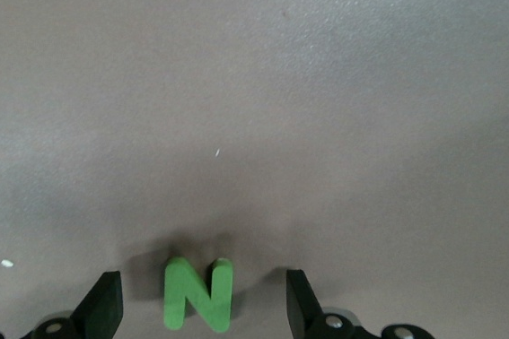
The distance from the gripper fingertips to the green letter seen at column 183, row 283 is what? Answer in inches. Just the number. 0.7
